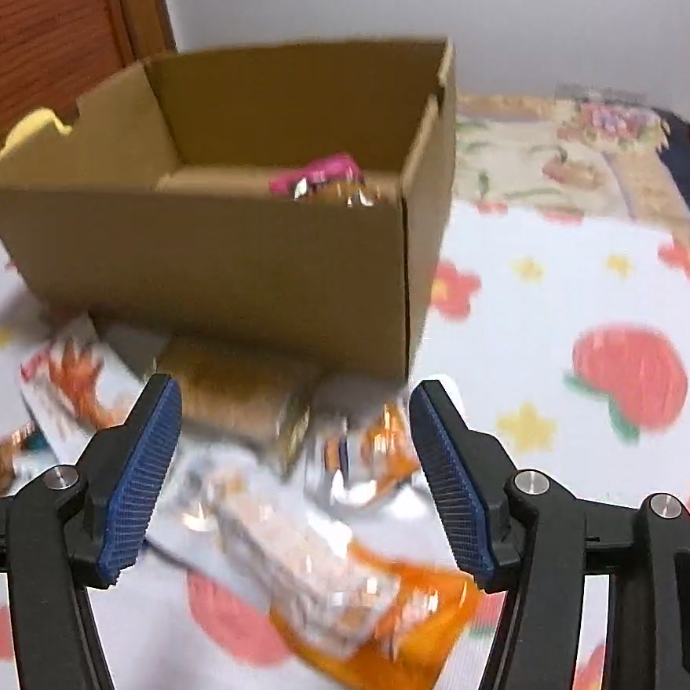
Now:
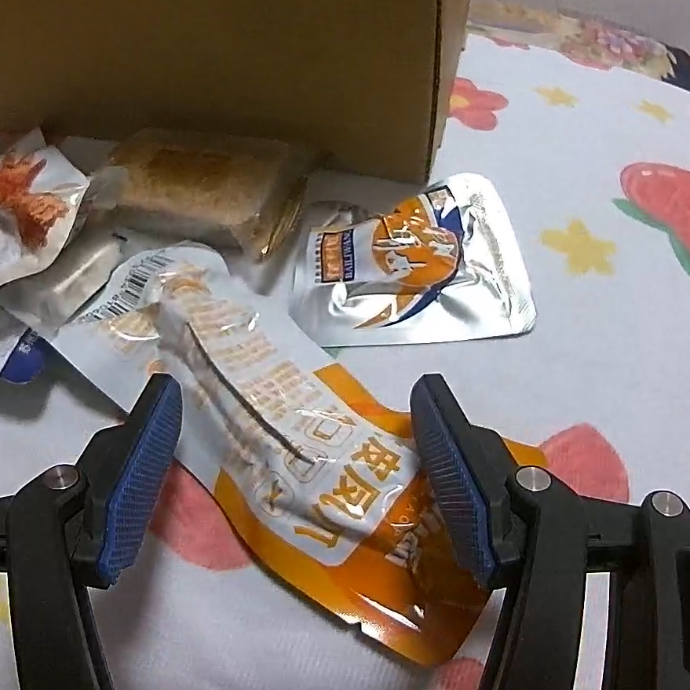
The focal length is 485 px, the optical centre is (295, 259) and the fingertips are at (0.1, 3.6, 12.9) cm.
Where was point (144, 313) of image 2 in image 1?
[205, 507]
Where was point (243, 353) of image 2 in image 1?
[278, 533]
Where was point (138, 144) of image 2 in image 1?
[180, 357]
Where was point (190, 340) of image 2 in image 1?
[237, 529]
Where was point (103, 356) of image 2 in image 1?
[181, 540]
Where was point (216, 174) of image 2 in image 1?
[244, 393]
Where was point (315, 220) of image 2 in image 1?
[320, 427]
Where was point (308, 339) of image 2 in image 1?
[319, 515]
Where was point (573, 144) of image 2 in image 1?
[535, 323]
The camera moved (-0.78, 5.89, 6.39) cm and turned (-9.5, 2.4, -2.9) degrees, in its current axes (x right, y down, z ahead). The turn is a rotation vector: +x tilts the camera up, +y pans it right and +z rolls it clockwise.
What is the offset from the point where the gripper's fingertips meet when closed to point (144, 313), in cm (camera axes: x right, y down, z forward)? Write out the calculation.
Match in image 1: (205, 507)
Lens distortion: too large to triangulate
Depth by eye ≈ 15.0 cm
Right of the camera = (x - centre x) × depth / focal length = (144 - 295) × 15.0 / 485 = -4.7 cm
Down from the camera = (y - centre y) × depth / focal length = (313 - 259) × 15.0 / 485 = 1.7 cm
From the fingertips = (right, down, depth) - fingertips = (-4.7, 1.7, 15.0) - (0.1, 3.6, 12.9) = (-4.8, -1.9, 2.1) cm
Would closing now pinch that exact spot? no
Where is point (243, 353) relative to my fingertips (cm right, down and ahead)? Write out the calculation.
Match in image 1: (278, 533)
Lens distortion: too large to triangulate
Depth by eye ≈ 13.3 cm
Right of the camera = (x - centre x) × depth / focal length = (243 - 295) × 13.3 / 485 = -1.4 cm
Down from the camera = (y - centre y) × depth / focal length = (353 - 259) × 13.3 / 485 = 2.6 cm
From the fingertips = (right, down, depth) - fingertips = (-1.4, 2.6, 13.3) - (0.1, 3.6, 12.9) = (-1.5, -1.0, 0.4) cm
Would closing now pinch that exact spot? maybe
